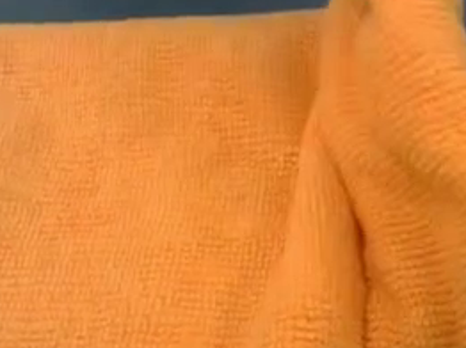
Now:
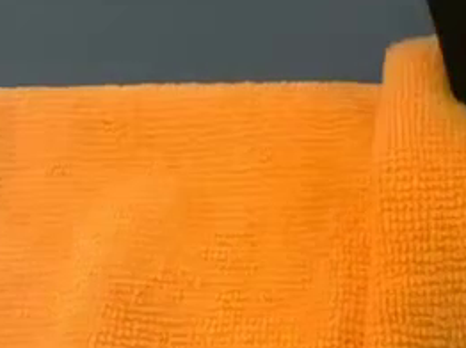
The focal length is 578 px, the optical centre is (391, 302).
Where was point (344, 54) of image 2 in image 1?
out of view
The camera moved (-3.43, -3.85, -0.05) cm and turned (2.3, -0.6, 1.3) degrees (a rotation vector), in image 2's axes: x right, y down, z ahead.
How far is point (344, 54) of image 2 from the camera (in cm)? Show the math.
In image 1: out of view, so can't triangulate
Depth by eye ≈ 15.6 cm
